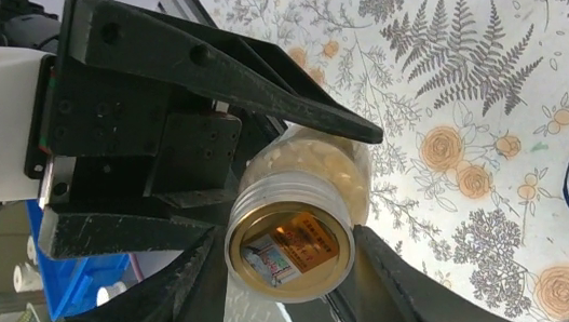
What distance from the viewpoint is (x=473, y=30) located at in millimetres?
397

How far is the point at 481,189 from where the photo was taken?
0.379 m

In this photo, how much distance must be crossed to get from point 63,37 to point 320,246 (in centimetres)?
11.5

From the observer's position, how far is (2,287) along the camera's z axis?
2.207 meters

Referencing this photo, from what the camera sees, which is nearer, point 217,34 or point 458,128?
point 217,34

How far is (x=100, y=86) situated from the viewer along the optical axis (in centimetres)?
18.0

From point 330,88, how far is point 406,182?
140mm

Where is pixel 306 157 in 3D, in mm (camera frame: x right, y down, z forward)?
(8, -1, 168)

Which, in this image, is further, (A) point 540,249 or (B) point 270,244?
(A) point 540,249

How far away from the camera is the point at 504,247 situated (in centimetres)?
36.2

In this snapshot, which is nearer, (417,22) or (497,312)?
(497,312)

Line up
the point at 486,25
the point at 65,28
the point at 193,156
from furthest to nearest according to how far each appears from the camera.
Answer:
the point at 486,25 → the point at 193,156 → the point at 65,28

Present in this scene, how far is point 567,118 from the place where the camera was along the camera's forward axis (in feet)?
1.108

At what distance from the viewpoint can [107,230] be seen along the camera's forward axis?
18.7 centimetres

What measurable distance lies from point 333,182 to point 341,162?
15 mm

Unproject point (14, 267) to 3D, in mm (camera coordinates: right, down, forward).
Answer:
(-1300, 513, 2245)

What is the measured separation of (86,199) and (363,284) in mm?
132

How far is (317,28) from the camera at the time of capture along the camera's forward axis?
52.7cm

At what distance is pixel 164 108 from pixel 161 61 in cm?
3.6

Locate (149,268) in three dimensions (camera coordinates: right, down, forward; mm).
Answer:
(-216, 172, 746)

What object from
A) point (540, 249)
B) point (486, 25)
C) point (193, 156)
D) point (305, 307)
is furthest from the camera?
point (486, 25)

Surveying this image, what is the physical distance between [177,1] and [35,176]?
633mm

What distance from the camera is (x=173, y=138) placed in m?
0.216
